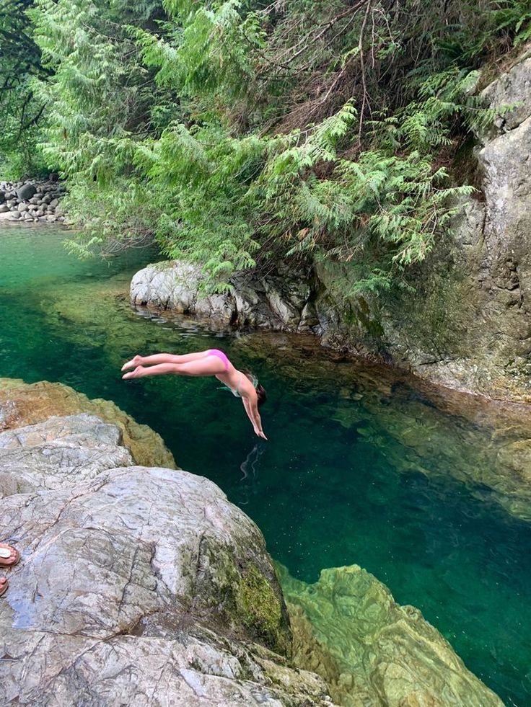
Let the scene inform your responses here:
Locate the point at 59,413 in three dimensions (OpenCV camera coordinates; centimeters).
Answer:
(-289, 84, 608)

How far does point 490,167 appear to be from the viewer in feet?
23.4

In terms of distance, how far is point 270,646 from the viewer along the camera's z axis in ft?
9.72

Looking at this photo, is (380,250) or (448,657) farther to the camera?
(380,250)

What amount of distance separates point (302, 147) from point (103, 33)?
38.5 ft

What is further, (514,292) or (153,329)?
(153,329)

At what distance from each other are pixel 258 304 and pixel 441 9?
22.8 feet

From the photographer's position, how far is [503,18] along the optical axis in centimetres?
721

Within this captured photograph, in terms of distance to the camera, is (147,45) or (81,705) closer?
(81,705)

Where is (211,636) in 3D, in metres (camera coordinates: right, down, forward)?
(-0.31, 1.60, 2.46)

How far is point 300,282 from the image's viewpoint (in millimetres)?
11180

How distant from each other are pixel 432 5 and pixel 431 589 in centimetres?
916

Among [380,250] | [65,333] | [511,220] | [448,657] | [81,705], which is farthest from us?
[65,333]

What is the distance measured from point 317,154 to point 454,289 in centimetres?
350

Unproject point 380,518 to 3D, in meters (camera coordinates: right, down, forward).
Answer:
(1.40, 2.01, 5.27)

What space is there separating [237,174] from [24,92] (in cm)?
2506

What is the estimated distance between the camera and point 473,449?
6367 mm

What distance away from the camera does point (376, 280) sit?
7.92m

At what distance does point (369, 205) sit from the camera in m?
7.38

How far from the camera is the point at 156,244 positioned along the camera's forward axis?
20094 millimetres

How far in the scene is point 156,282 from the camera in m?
13.0

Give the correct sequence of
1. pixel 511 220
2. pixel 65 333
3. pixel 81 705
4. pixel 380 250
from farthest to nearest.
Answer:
pixel 65 333 → pixel 380 250 → pixel 511 220 → pixel 81 705

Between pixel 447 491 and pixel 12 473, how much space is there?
4.99 m
